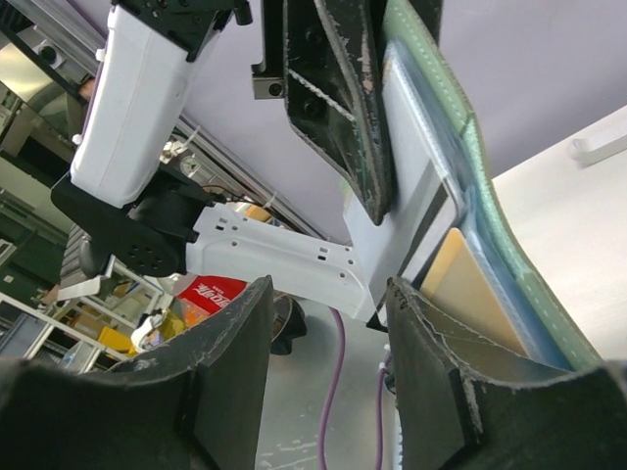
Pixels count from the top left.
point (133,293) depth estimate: 445 cm
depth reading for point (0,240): 453 cm
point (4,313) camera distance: 316 cm
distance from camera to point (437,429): 7 cm
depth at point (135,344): 354 cm
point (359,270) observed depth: 42 cm
